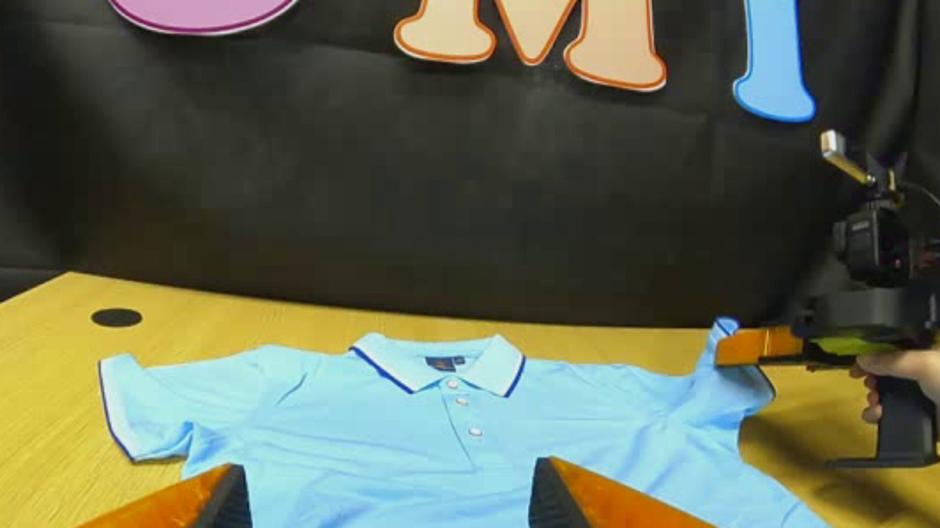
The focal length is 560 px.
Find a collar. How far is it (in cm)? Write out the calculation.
Position in the image: (394, 357)
Edges: (369, 362), (523, 365)
Size in the image = √((523 - 369)² + (365 - 362)²) = 154 px
True size ≈ 13.7 cm
Distance = focal length × true size / size in the image = 560 × 13.7 / 154 = 49.8 cm
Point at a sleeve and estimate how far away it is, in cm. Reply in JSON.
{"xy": [175, 401], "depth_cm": 35.4}
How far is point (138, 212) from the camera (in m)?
0.633
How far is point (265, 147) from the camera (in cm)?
62.3
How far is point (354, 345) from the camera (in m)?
0.512
